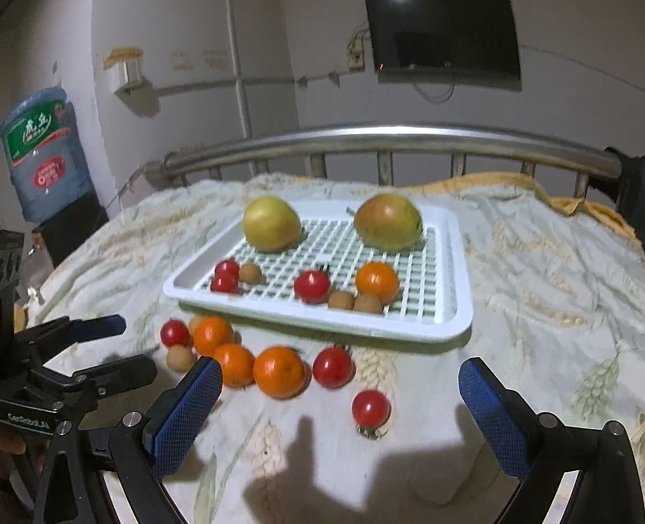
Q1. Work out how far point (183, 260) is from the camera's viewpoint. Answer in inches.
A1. 15.4 inches.

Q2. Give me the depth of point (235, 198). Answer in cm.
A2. 54.6 centimeters.

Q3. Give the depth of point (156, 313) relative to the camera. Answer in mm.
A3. 301 millimeters.

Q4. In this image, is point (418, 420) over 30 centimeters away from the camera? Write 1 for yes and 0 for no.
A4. 0

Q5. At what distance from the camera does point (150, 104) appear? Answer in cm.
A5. 67.2 centimeters.

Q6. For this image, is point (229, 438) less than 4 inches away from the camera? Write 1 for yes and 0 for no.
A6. 0

